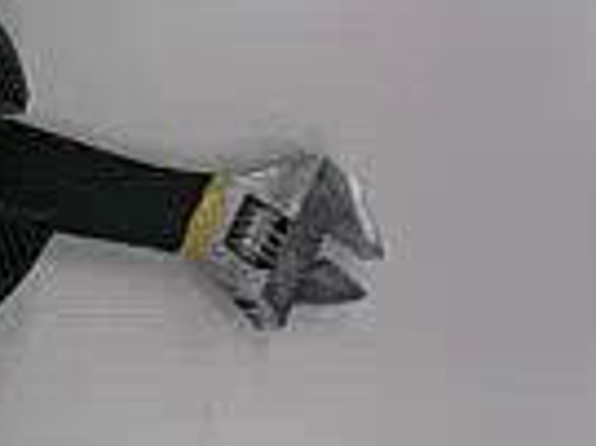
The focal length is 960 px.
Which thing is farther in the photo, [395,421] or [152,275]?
[395,421]

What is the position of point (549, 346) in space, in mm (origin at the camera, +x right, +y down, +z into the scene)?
(94, 46, 358)

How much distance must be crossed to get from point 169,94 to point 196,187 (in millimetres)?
25

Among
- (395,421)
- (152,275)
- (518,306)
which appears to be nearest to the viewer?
(152,275)

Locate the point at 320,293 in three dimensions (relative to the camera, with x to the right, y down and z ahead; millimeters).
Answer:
(6, 19, 270)

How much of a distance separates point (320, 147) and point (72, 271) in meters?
0.085

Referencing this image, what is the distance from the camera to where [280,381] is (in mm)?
270

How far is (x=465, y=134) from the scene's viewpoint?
323 millimetres

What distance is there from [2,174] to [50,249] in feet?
0.080

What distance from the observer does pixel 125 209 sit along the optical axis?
228mm

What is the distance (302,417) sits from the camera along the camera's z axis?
0.904ft

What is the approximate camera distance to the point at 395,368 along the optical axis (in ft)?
0.987

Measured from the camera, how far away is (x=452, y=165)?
31.9 cm

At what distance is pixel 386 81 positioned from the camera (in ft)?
0.976

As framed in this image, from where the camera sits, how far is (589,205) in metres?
0.374

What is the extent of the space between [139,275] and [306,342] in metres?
0.060

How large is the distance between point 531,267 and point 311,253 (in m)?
0.120

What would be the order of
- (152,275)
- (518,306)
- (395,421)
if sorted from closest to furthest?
(152,275) → (395,421) → (518,306)

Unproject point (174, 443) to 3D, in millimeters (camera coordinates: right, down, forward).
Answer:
(-31, 55, 248)

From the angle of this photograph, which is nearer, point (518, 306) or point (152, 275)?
point (152, 275)

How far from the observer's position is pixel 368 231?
0.902ft
